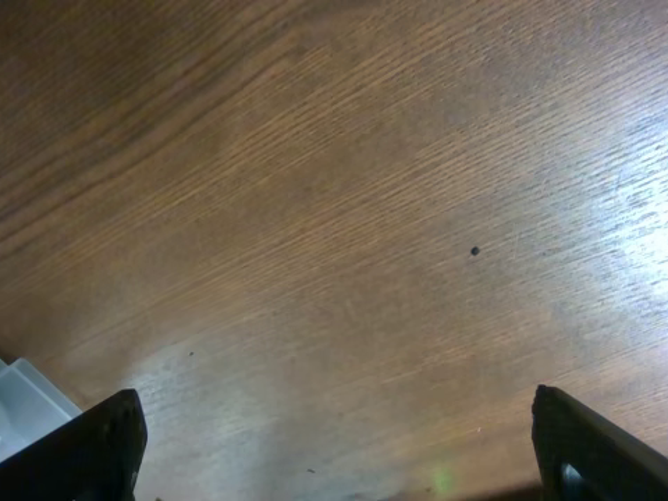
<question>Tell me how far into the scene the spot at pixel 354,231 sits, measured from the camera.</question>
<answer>Approx. 23.2 cm</answer>
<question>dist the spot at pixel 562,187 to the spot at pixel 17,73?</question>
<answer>Approx. 26.6 cm</answer>
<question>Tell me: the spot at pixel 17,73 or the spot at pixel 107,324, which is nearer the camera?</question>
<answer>The spot at pixel 17,73</answer>
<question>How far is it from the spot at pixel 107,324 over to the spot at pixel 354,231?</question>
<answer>Approx. 16.5 cm</answer>
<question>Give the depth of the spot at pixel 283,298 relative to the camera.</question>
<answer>Approx. 25.4 cm</answer>
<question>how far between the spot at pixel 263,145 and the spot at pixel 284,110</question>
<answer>Approx. 2.0 cm</answer>
